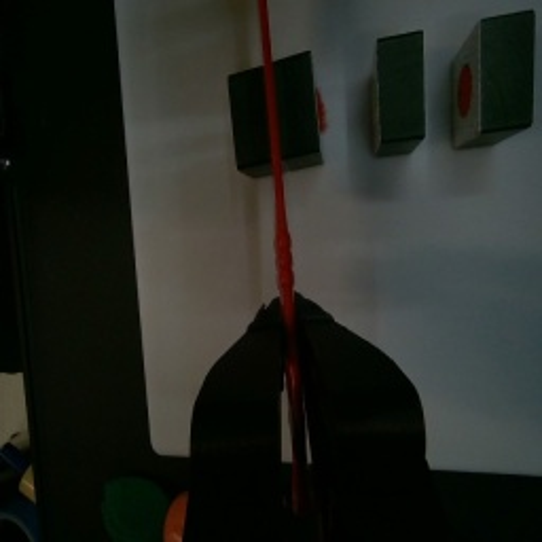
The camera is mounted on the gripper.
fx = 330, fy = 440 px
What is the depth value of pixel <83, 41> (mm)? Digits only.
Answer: 234
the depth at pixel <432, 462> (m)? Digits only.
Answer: 0.197
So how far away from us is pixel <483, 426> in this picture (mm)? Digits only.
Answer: 189
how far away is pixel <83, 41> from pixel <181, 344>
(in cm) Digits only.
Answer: 17.6
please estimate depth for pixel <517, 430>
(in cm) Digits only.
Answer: 18.5
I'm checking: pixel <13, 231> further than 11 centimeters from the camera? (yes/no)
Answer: yes
